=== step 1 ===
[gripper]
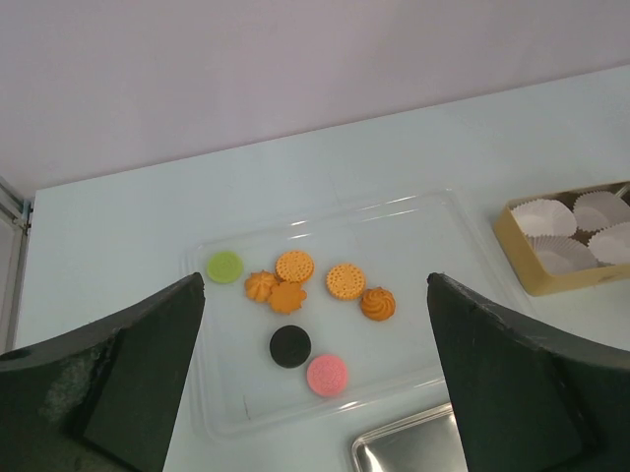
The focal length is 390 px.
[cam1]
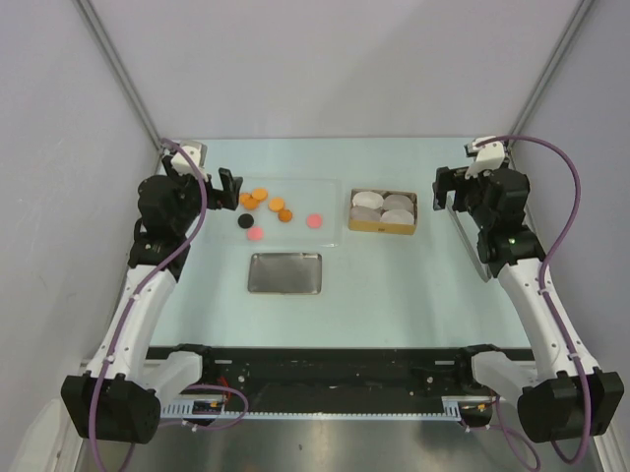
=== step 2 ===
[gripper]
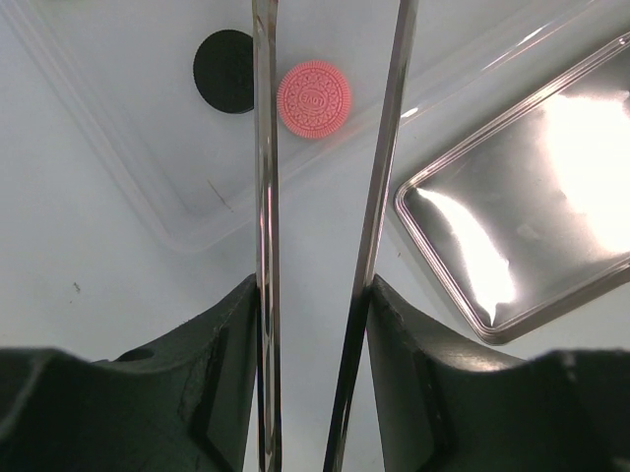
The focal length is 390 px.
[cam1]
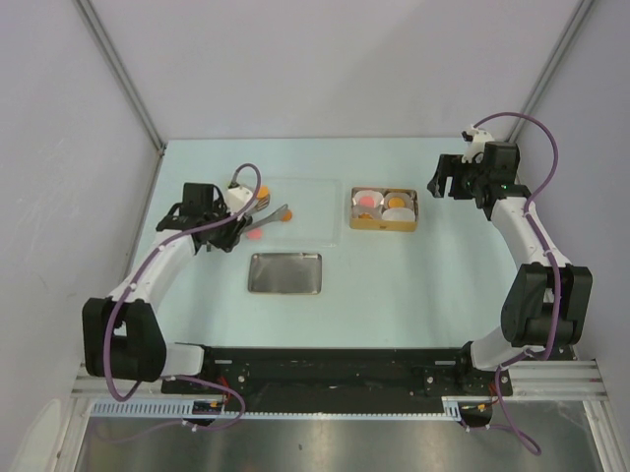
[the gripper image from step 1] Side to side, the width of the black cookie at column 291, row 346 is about 44 millimetres.
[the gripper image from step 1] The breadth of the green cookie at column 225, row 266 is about 47 millimetres.
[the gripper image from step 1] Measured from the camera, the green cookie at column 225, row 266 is 488 millimetres away.
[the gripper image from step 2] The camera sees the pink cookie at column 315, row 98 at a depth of 225 millimetres.
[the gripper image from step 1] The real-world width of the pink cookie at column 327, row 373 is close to 43 millimetres.
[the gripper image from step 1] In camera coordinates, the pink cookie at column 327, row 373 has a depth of 411 millimetres.
